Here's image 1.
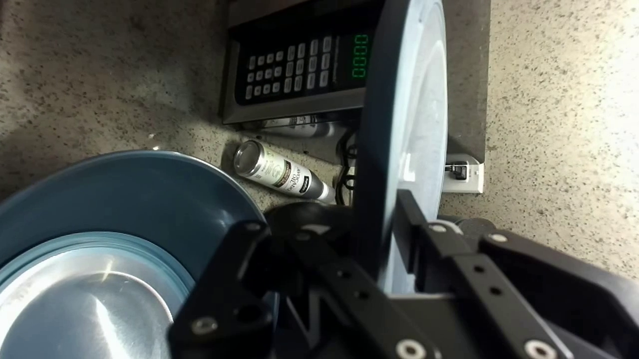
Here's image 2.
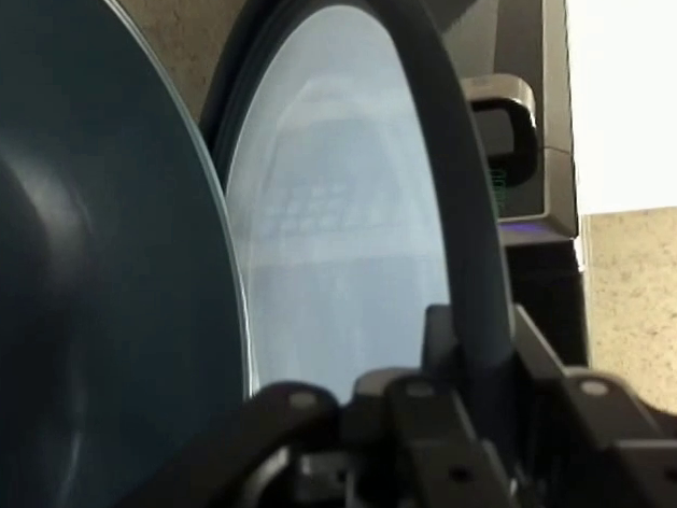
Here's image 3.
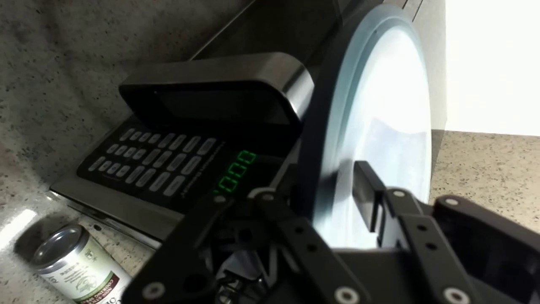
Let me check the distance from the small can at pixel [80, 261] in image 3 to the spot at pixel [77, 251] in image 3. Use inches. 0.4
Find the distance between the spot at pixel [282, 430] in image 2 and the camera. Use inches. 4.5
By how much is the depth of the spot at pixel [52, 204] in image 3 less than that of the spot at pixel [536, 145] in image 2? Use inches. 8.9
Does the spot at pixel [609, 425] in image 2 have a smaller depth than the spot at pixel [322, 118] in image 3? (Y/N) Y
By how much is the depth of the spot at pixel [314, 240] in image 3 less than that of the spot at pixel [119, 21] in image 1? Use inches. 11.6
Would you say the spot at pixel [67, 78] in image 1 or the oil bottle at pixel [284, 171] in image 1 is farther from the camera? oil bottle at pixel [284, 171] in image 1
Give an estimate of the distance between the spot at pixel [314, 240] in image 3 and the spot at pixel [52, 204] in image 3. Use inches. 12.5
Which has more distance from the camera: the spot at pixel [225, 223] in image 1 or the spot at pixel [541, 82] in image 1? spot at pixel [541, 82] in image 1
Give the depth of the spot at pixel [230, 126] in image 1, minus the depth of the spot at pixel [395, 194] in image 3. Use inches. 14.4
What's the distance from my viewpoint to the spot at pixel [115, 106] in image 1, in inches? 15.0
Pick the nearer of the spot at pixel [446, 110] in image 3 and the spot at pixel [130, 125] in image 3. spot at pixel [130, 125] in image 3
